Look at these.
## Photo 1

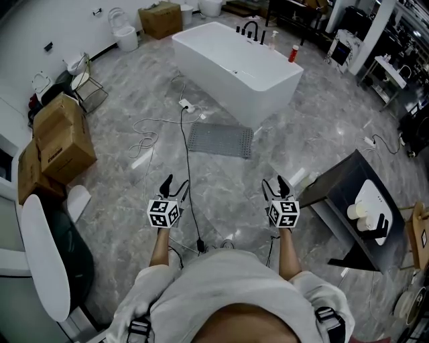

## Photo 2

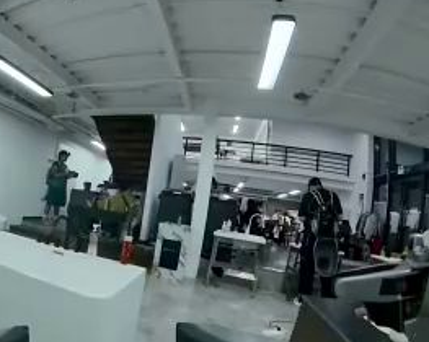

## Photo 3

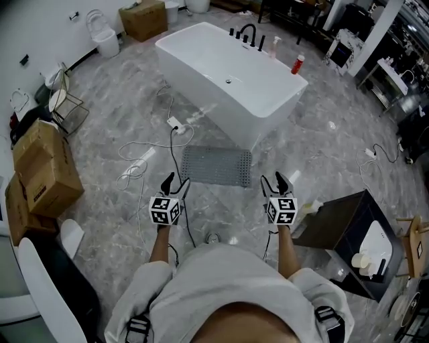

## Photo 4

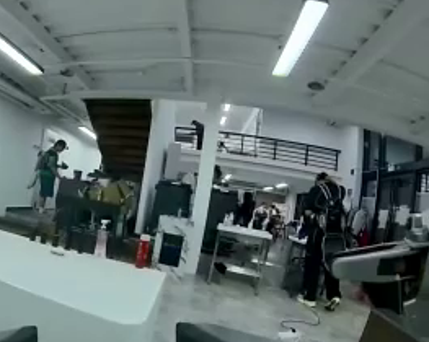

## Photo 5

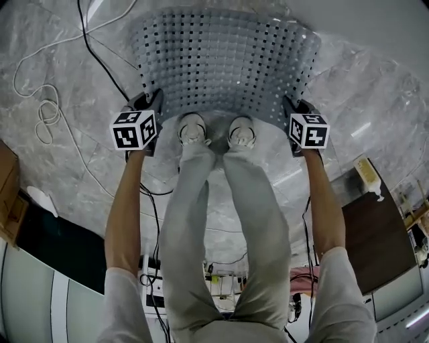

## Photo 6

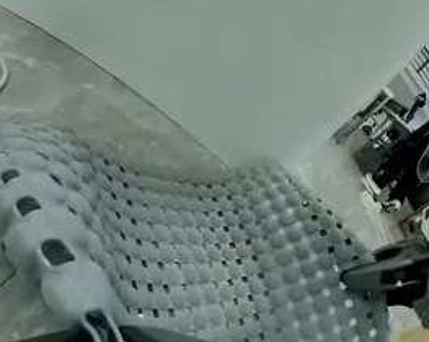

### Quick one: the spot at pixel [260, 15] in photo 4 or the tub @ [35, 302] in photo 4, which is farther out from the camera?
The spot at pixel [260, 15] in photo 4.

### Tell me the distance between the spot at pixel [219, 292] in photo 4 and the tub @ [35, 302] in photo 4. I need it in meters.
2.64 metres.

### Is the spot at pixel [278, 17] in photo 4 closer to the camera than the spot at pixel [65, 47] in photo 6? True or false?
False.

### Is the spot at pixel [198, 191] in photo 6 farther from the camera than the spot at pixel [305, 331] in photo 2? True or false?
False.

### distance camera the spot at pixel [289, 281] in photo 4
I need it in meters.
3.88 metres.

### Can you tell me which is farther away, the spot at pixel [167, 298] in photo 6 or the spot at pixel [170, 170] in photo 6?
The spot at pixel [170, 170] in photo 6.

